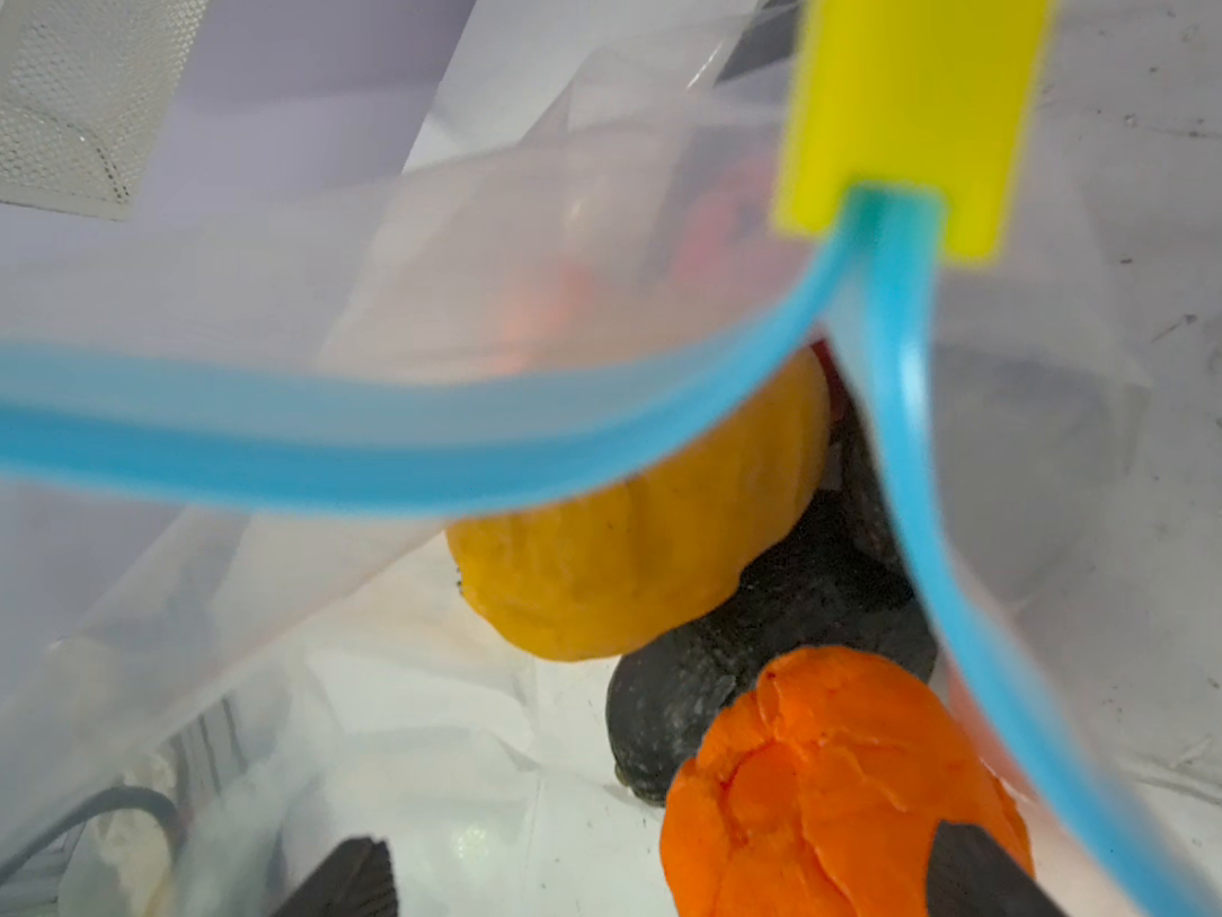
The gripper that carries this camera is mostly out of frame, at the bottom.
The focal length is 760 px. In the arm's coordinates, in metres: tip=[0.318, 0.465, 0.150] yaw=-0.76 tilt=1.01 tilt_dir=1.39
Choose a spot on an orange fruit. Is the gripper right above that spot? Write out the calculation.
Orange fruit: at (814, 858)
Going straight down, the gripper lands at: (810, 828)
Offset right in the picture ≈ 0.000 m
Offset up in the picture ≈ -0.004 m
Picture right, in the arm's axes = (cos(yaw), sin(yaw)) = (cos(-0.76), sin(-0.76)) = (0.725, -0.689)
Picture up, in the arm's axes = (-sin(yaw), cos(yaw)) = (0.689, 0.725)
Move = offset right × picture right + offset up × picture up = 0.000 × (0.725, -0.689) + (-0.004) × (0.689, 0.725) = (-0.003, -0.003) m
New position = tip + move = (0.318, 0.465) + (-0.003, -0.003) = (0.315, 0.462) m
Distance to move = √((-0.003)² + (-0.003)²) = 0.004 m
Lined up (within 0.02 m)? 0.004 < 0.02, so yes
